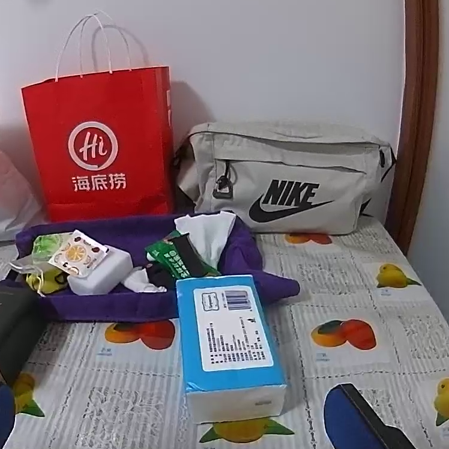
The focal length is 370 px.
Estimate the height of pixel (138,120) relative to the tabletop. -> Its height is 19.7 cm.
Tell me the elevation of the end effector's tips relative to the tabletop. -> The tips are 20.2 cm up.
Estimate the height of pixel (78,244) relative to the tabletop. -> It's 5.9 cm up.
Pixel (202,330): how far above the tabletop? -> Its height is 5.8 cm.
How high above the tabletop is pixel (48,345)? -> Its height is 0.0 cm.
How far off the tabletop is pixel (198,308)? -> It's 6.0 cm up.
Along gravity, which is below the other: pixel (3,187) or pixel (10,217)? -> It's pixel (10,217).
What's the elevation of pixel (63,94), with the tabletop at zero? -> It's 25.4 cm up.
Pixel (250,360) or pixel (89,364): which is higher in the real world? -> It's pixel (250,360).
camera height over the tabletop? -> The camera is at 30.7 cm.
